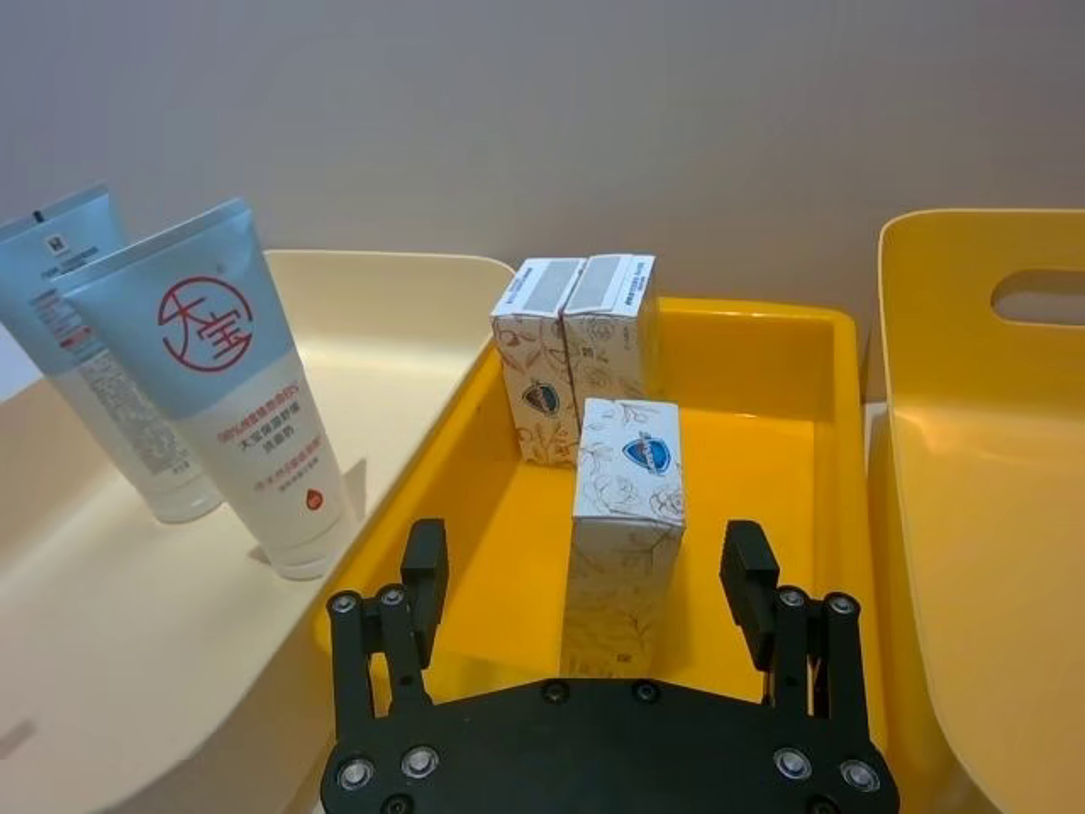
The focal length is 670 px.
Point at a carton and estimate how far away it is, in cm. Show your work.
Position in the image: (631, 496)
Opposite edges: (573, 534), (679, 544)
Span in pixels = √((679 - 573)² + (544 - 534)²) = 106 px
True span ≈ 3.4 cm
Depth = focal length × true span / span in pixels = 670 × 3.4 / 106 = 21.5 cm
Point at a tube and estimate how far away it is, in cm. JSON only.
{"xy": [187, 306], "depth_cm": 25.8}
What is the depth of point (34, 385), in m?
0.368
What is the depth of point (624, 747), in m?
0.109
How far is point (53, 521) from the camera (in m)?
0.379
